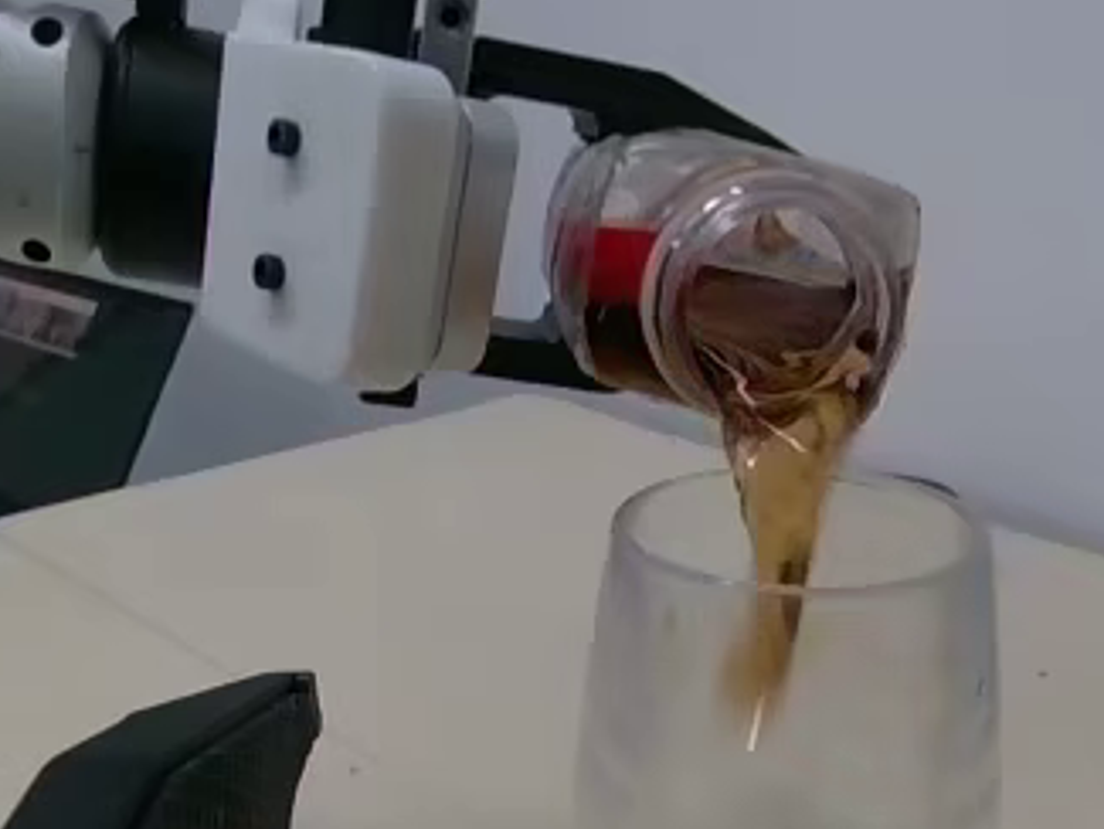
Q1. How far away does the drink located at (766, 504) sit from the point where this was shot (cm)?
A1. That's 21.5 cm.

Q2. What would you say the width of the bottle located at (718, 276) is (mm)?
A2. 44 mm wide.

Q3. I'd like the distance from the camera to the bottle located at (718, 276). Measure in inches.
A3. Roughly 8.4 in from the viewpoint.

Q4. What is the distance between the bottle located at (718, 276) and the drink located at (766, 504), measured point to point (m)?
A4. Close to 0.037 m.

